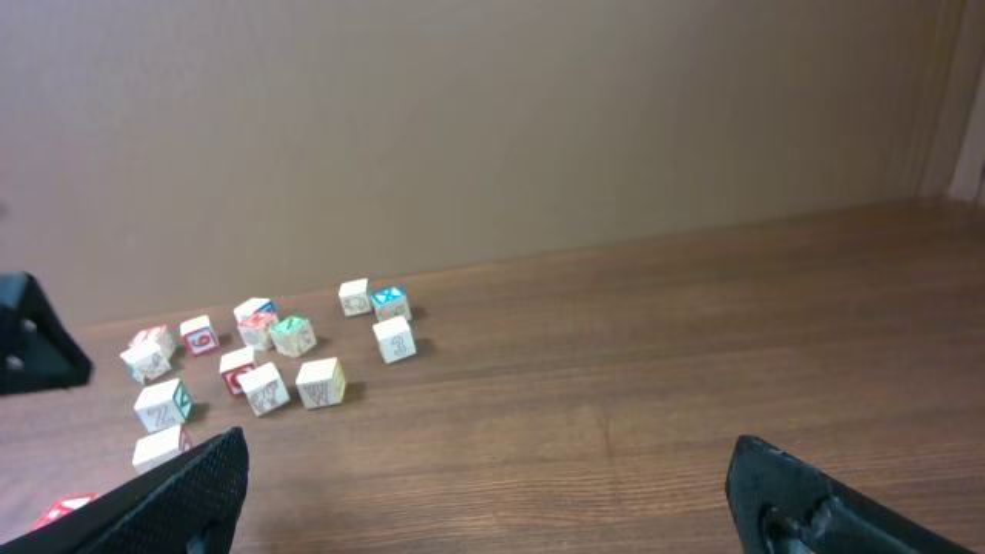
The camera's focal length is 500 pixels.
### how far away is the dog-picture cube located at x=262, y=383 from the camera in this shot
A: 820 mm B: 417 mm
B

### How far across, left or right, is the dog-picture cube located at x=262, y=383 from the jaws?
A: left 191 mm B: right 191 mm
A

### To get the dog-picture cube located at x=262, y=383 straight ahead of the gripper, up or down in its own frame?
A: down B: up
A

